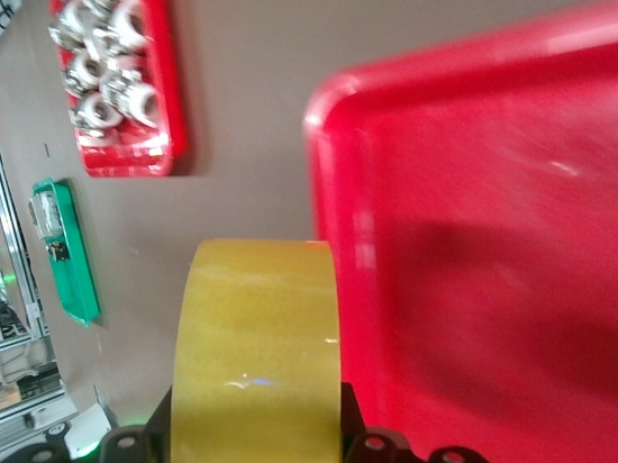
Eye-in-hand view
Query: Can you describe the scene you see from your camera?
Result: A roll of yellowish tape is held in your dark gripper above a grey-brown surface. A large red tray fills the right side, and a smaller red tray holding several white and silver parts sits at the top left. A small green tray with a couple of items in it is on the left, near some metal framing and equipment.
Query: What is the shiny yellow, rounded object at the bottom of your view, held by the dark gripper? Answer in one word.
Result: Tape
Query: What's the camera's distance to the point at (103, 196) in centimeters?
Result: The camera is 72.4 centimeters from the point at (103, 196).
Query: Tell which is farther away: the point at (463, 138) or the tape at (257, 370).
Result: Farther: the point at (463, 138)
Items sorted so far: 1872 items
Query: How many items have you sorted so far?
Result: I have sorted 1872 items so far.
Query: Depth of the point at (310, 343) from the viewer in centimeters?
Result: Roughly 12.1 centimeters.
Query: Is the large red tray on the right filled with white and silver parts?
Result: No, it looks empty.
